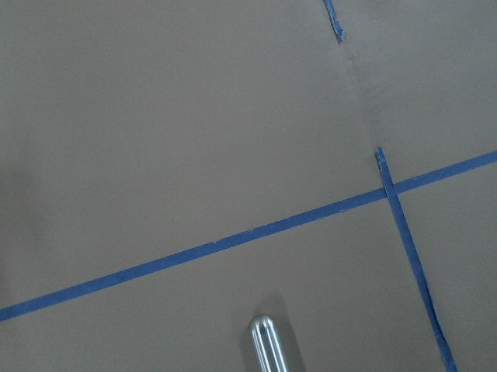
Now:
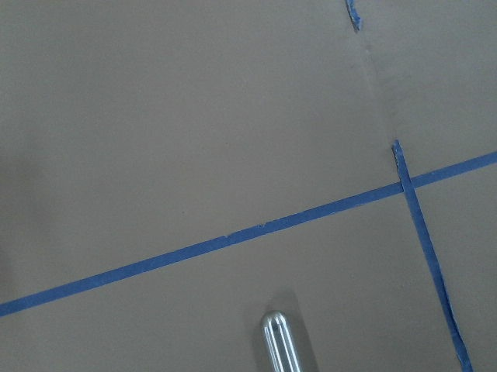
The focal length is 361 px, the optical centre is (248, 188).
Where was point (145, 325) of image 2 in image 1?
[136, 330]
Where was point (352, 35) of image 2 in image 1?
[336, 46]
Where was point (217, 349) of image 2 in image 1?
[206, 352]
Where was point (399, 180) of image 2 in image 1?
[382, 186]
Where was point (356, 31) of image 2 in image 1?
[339, 43]
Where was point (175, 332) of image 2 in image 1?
[166, 336]
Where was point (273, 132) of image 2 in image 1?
[260, 140]
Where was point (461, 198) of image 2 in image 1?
[443, 202]
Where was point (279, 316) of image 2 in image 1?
[266, 320]
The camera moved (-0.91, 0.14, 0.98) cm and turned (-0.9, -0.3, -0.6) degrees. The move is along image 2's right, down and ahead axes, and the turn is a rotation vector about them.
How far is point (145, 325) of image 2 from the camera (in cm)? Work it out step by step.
Same point in image 1: (136, 330)
Lens distortion: small
Without the rotation = (136, 330) rotated by (0.9, 0.3, 0.6) degrees = (137, 322)
Disparity in x = 137 - 145 = -8 px, too small to triangulate
Depth ≈ 29.9 cm
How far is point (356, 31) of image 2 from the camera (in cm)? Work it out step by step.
Same point in image 1: (339, 43)
Lens distortion: small
Without the rotation = (339, 43) rotated by (0.9, 0.3, 0.6) degrees = (343, 37)
Disparity in x = 343 - 356 = -13 px
Pixels from centre = 343 - 248 = 95 px
Depth = (focal length * move right - pixels from centre * move ahead) / disparity = (361 * (-0.91) - 95 * 0.98) / (-13) = (-328.51 - 93.1) / (-13) = -421.61 / (-13) = 32.4 cm
